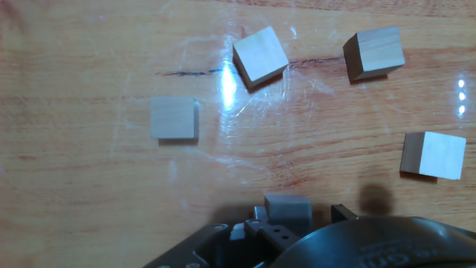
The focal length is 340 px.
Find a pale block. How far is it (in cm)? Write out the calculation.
Location: (260, 58)
Endpoints: (249, 36), (269, 77)
Apparent size = √((269 − 249)² + (77 − 36)²) = 46 px
Physical size ≈ 3.1 cm
Depth = focal length × physical size / apparent size = 340 × 3.1 / 46 = 22.9 cm
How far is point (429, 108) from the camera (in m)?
0.265
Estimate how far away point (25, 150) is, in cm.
25.6
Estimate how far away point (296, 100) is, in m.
0.263
